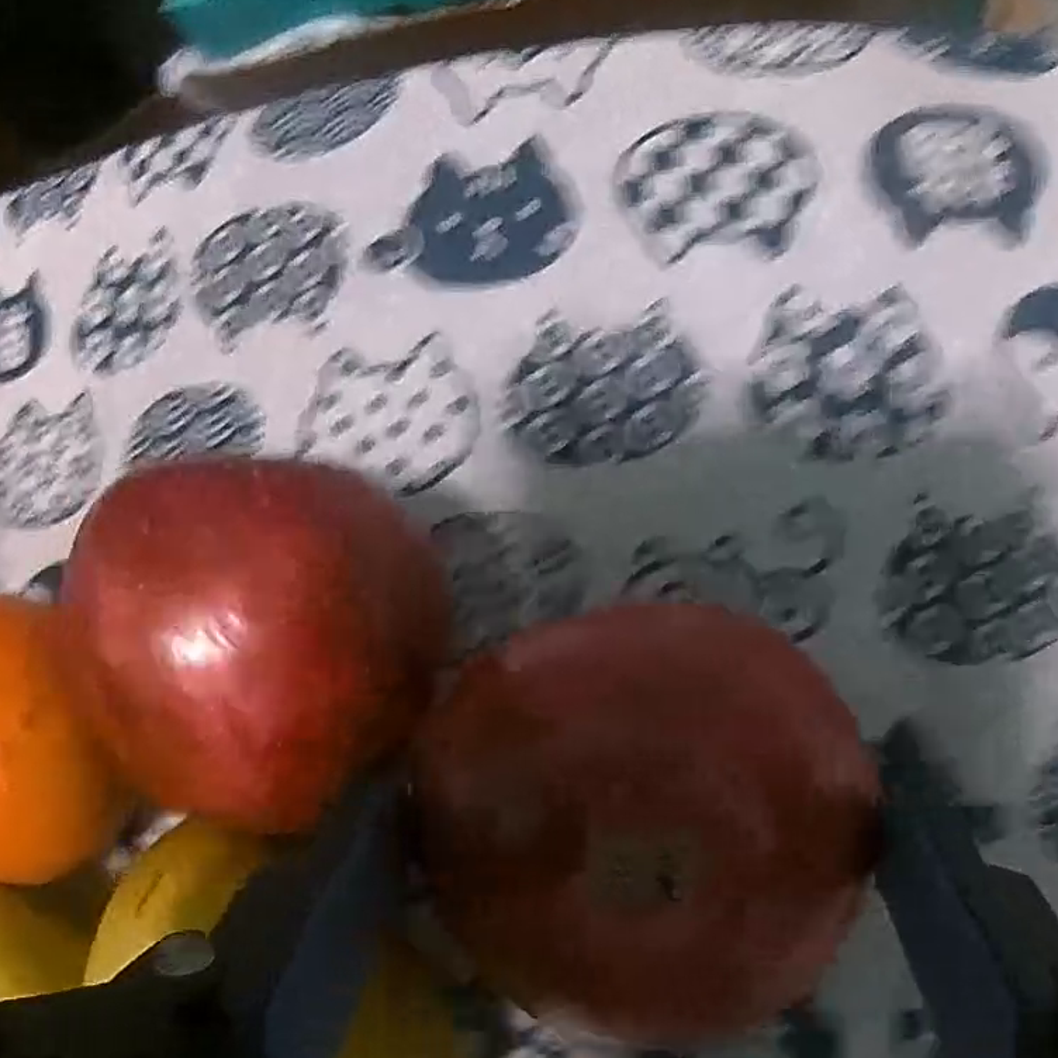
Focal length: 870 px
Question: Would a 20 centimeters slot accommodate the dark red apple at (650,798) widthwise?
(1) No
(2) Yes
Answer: 2

